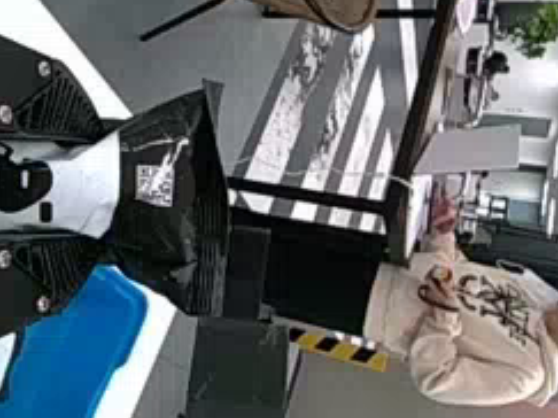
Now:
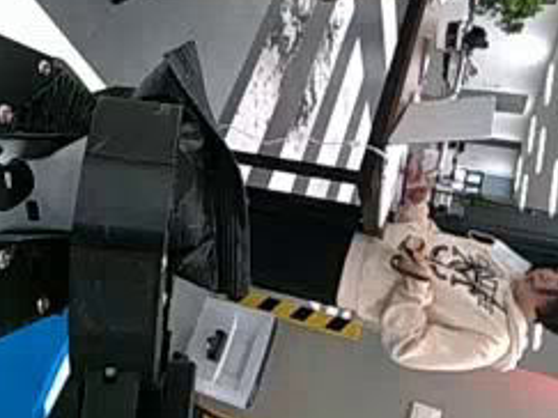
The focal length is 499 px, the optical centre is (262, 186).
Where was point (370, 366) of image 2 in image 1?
[399, 399]
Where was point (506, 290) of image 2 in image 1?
[538, 321]
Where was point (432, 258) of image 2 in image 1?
[460, 288]
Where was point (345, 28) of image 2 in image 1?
[365, 57]
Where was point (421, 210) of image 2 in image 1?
[448, 239]
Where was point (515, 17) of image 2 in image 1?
[536, 41]
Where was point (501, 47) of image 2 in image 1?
[522, 71]
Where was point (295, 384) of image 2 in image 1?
[320, 417]
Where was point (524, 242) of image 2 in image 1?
[555, 271]
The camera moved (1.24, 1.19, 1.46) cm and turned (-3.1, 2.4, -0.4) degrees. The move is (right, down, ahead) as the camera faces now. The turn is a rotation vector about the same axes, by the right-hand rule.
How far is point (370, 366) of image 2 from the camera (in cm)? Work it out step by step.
Match in image 1: (399, 399)
Lens distortion: small
With the camera's turn undone = (399, 399) rotated by (3.1, -2.4, 0.4) degrees = (373, 367)
Shift in x = 373 − 370 = 3 px, too small to triangulate
Depth by eye ≈ 235.0 cm
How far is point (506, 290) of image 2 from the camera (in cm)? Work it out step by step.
Match in image 1: (538, 321)
Lens distortion: small
With the camera's turn undone = (538, 321) rotated by (3.1, -2.4, 0.4) degrees = (507, 292)
Shift in y = 292 − 290 = 2 px, too small to triangulate
Depth by eye ≈ 149.3 cm
